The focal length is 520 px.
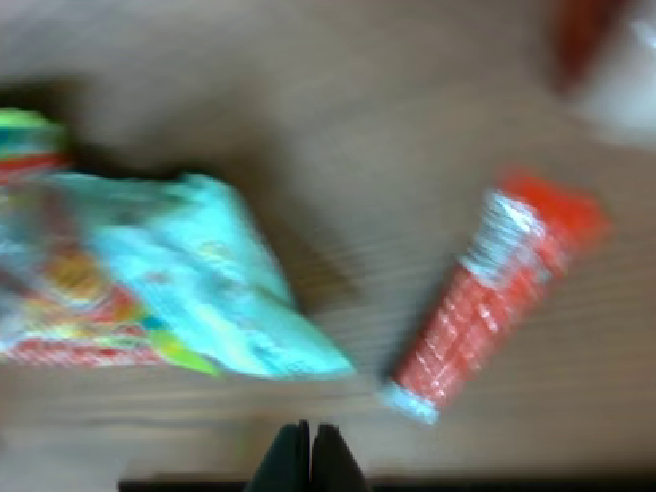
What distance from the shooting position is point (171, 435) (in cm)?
39.2

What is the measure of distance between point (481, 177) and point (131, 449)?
0.390 metres

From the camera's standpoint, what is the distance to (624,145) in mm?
162

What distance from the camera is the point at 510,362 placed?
249 millimetres

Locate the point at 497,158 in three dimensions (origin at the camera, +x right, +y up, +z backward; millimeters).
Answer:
(56, 29, -173)

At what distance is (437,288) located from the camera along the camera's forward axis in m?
0.222

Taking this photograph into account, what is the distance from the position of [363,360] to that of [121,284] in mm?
127

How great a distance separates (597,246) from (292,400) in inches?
7.74

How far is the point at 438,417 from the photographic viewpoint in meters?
0.297

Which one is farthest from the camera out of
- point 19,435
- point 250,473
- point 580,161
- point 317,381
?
point 19,435

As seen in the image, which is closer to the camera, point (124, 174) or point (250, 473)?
point (124, 174)

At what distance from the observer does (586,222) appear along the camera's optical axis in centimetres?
18.4

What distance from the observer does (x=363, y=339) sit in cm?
25.8

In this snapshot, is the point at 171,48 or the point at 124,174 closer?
the point at 171,48

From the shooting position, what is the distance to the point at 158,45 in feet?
0.547

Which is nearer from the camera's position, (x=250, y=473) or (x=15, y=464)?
(x=250, y=473)

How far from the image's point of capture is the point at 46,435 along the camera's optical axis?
44.6 cm

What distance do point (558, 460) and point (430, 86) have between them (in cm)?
25.3

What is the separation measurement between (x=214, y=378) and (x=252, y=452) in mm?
105

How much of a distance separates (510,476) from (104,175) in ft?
0.996

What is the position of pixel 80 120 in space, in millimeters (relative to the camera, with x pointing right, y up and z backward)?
(-94, 48, -193)

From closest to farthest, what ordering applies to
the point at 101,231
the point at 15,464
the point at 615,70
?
the point at 615,70
the point at 101,231
the point at 15,464

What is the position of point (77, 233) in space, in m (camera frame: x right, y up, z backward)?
(-0.099, 0.005, -0.200)
